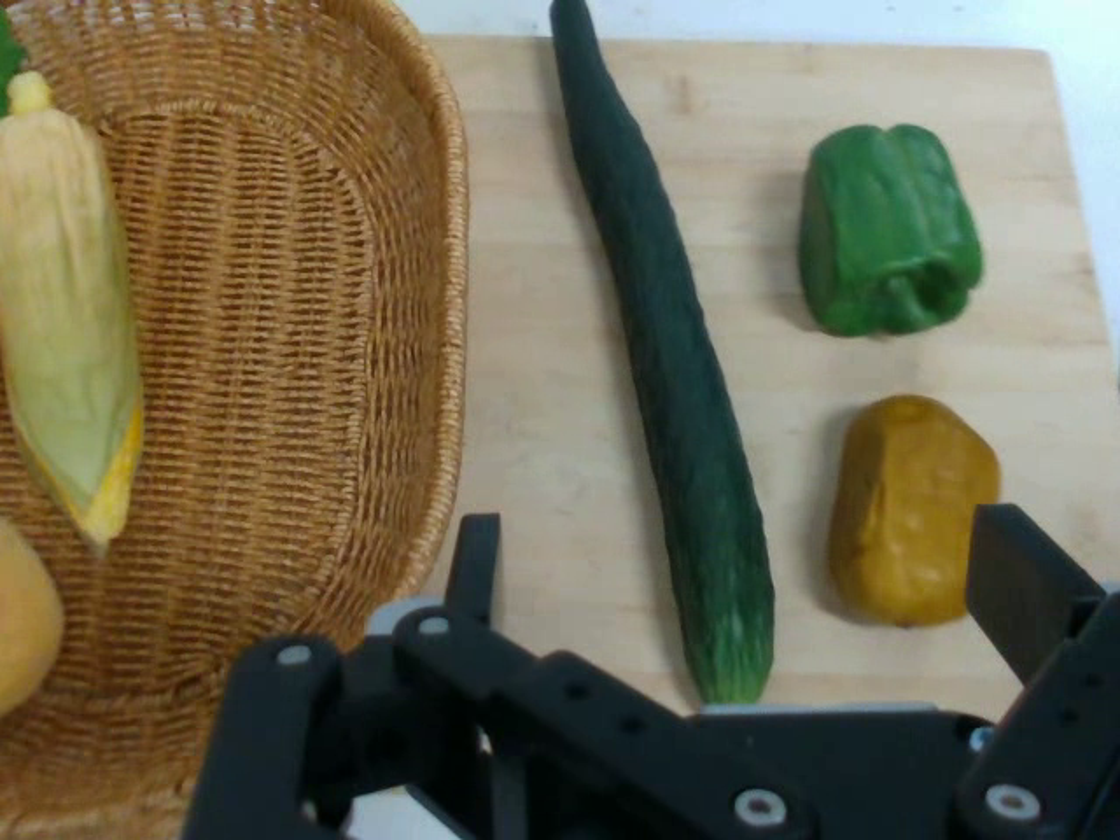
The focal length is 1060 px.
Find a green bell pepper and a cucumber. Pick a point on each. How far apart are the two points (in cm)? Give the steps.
Green bell pepper: at (888, 249), depth ≈ 42.7 cm
Cucumber: at (693, 445), depth ≈ 41.6 cm
Offset across the image ≈ 11.1 cm
Depth offset = 42.7 − 41.6 = 1.1 cm
Total distance = √(offset across the image² + depth offset²) = √(11.1² + 1.1²) = 11.2 cm
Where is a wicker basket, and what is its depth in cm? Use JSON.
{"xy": [282, 135], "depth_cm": 49.7}
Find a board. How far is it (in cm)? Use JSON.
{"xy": [732, 114], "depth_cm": 52.1}
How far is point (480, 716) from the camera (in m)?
0.121
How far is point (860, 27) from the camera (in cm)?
54.6
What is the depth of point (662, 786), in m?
0.097
